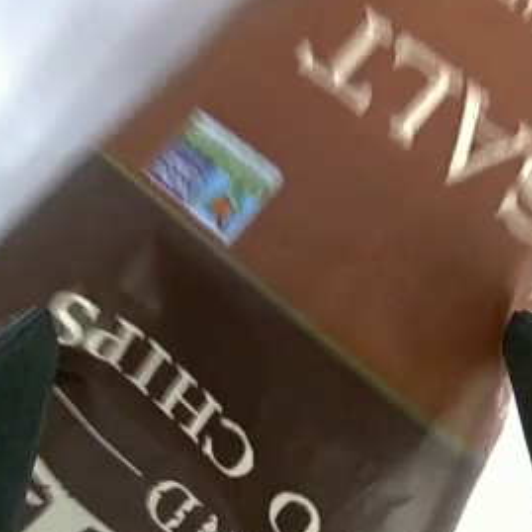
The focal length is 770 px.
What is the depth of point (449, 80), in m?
0.15
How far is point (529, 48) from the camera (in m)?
0.15
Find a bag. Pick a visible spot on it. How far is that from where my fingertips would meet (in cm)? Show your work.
Where the fingertips would meet: pixel (285, 337), depth ~ 14.9 cm
Bag: pixel (443, 129), depth ~ 14.9 cm
Ahead = object depth - fingertip depth = 14.9 - 14.9 = 0.0 cm
Right of the fingertips ~ 3.0 cm
Down from the fingertips ~ -4.0 cm
Straight-line distance = sqrt(ahead**2 + right**2 + down**2) = sqrt(0.0**2 + 3.0**2 + (-4.0)**2) = 5.0 cm
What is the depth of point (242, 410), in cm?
14.7
